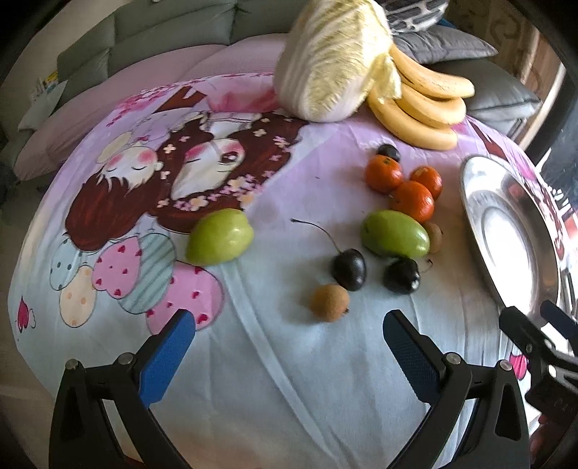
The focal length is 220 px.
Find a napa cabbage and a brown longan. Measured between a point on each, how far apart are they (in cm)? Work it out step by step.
Napa cabbage: at (332, 61), depth: about 15.3 cm
Brown longan: at (330, 302), depth: about 13.4 cm
Offset in the image plane: about 21.3 cm
Depth offset = 15.3 - 13.4 = 1.9 cm
Total distance = sqrt(offset in the image plane^2 + depth offset^2) = sqrt(21.3^2 + 1.9^2) = 21.4 cm
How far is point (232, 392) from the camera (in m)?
0.122
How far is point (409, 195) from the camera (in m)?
0.164
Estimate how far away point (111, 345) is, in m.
0.129
